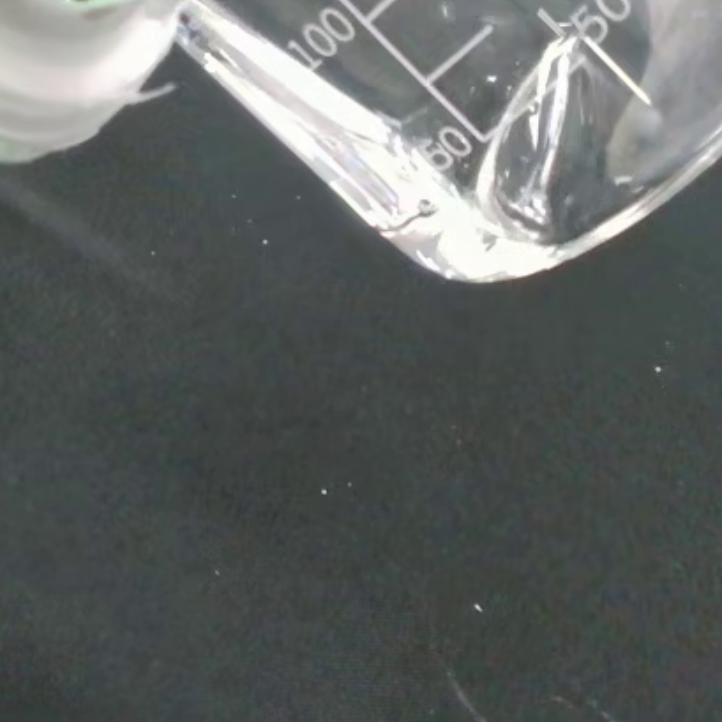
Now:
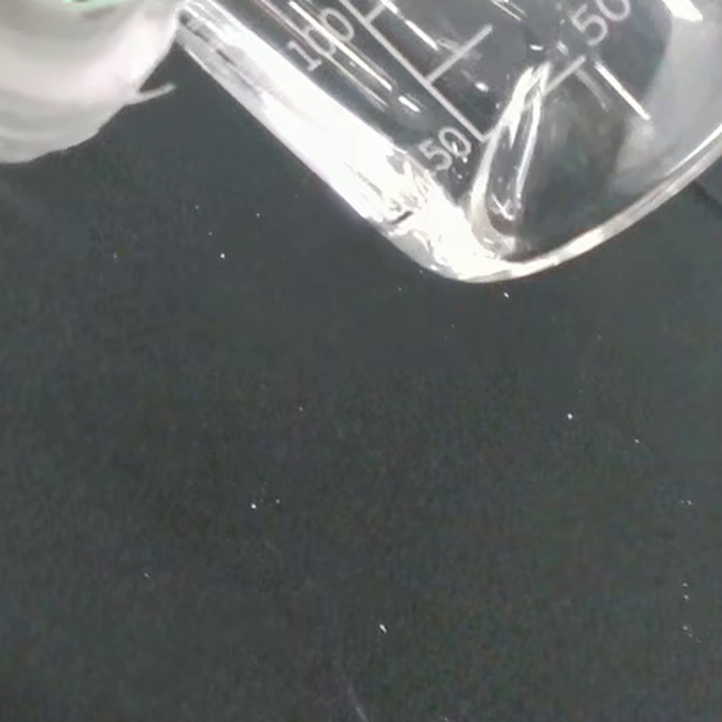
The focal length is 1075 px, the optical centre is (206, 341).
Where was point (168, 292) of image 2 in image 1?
[212, 283]
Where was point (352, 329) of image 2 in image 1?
[410, 302]
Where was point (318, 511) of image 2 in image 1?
[394, 491]
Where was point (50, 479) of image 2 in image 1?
[105, 482]
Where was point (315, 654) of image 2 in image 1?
[406, 639]
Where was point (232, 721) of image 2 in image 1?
[323, 716]
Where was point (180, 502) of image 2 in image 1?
[245, 494]
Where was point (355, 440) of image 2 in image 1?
[426, 415]
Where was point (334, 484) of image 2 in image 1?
[408, 462]
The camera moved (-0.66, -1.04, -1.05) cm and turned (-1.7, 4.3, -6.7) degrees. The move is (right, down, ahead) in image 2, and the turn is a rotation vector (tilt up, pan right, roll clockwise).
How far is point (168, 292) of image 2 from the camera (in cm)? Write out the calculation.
In image 1: (212, 283)
Lens distortion: small
With the camera's turn undone = (212, 283) rotated by (1.7, -4.3, 6.7) degrees = (140, 247)
Disparity in y = 247 - 292 = -45 px
Pixels from centre = 247 - 341 = -94 px
Depth = (focal length * move down - pixels from centre * move ahead) / disparity = (1075 * (-1.04) - (-94) * (-1.05)) / (-45) = (-1118 - 98.7) / (-45) = -1216.7 / (-45) = 27.0 cm
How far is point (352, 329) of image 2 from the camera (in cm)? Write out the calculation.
In image 1: (410, 302)
Lens distortion: small
With the camera's turn undone = (410, 302) rotated by (1.7, -4.3, 6.7) degrees = (333, 290)
Disparity in y = 290 - 329 = -39 px
Pixels from centre = 290 - 341 = -51 px
Depth = (focal length * move down - pixels from centre * move ahead) / disparity = (1075 * (-1.04) - (-51) * (-1.05)) / (-39) = (-1118 - 53.55) / (-39) = -1171.55 / (-39) = 30.0 cm
